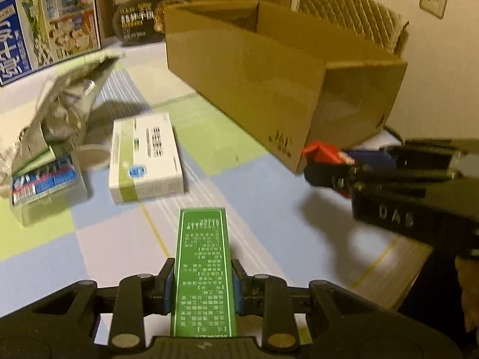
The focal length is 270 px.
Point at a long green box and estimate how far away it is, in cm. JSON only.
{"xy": [203, 258], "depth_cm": 13.0}
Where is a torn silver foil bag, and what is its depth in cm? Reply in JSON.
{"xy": [66, 105], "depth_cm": 25.1}
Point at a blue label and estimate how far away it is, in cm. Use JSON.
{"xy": [47, 187], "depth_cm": 22.1}
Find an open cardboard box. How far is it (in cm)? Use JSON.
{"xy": [280, 80], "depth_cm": 22.9}
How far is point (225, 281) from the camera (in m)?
0.120
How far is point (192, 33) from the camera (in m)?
0.321
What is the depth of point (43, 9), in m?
0.389
